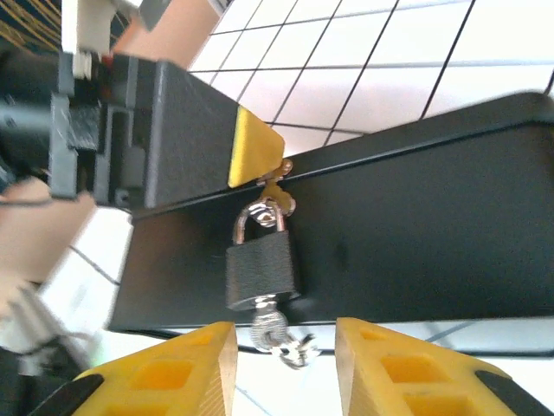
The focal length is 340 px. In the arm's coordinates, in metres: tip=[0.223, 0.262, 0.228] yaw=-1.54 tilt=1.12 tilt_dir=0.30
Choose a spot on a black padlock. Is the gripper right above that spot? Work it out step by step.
Black padlock: at (261, 269)
Going straight down, the gripper lands at: (343, 362)
Gap right in the picture ≈ -0.027 m
Gap up in the picture ≈ 0.038 m
Picture right, in the arm's axes = (cos(yaw), sin(yaw)) = (cos(-1.54), sin(-1.54)) = (0.031, -1.000)
Picture up, in the arm's axes = (-sin(yaw), cos(yaw)) = (1.000, 0.031)
Move = gap right × picture right + gap up × picture up = -0.027 × (0.031, -1.000) + 0.038 × (1.000, 0.031) = (0.037, 0.028) m
Target = tip + move = (0.223, 0.262) + (0.037, 0.028) = (0.260, 0.290) m
Distance to move = √(0.037² + 0.028²) = 0.046 m
Lined up (within 0.02 m)? 0.046 ≥ 0.02, so no
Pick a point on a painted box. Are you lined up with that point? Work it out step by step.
Painted box: at (415, 199)
Going straight down, the gripper lands at: (343, 362)
Gap right in the picture ≈ 0.040 m
Gap up in the picture ≈ 0.055 m
Picture right, in the arm's axes = (cos(yaw), sin(yaw)) = (cos(-1.54), sin(-1.54)) = (0.031, -1.000)
Picture up, in the arm's axes = (-sin(yaw), cos(yaw)) = (1.000, 0.031)
Move = gap right × picture right + gap up × picture up = 0.040 × (0.031, -1.000) + 0.055 × (1.000, 0.031) = (0.056, -0.038) m
Target = tip + move = (0.223, 0.262) + (0.056, -0.038) = (0.279, 0.224) m
Distance to move = √(0.056² + (-0.038)²) = 0.068 m
Lined up (within 0.02 m)? 0.068 ≥ 0.02, so no
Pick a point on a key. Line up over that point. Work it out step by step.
Key: at (270, 326)
Going straight down, the gripper lands at: (343, 362)
Gap right in the picture ≈ -0.025 m
Gap up in the picture ≈ 0.014 m
Picture right, in the arm's axes = (cos(yaw), sin(yaw)) = (cos(-1.54), sin(-1.54)) = (0.031, -1.000)
Picture up, in the arm's axes = (-sin(yaw), cos(yaw)) = (1.000, 0.031)
Move = gap right × picture right + gap up × picture up = -0.025 × (0.031, -1.000) + 0.014 × (1.000, 0.031) = (0.013, 0.025) m
Target = tip + move = (0.223, 0.262) + (0.013, 0.025) = (0.236, 0.287) m
Distance to move = √(0.013² + 0.025²) = 0.028 m
Lined up before moving (within 0.02 m)? 0.028 ≥ 0.02, so no
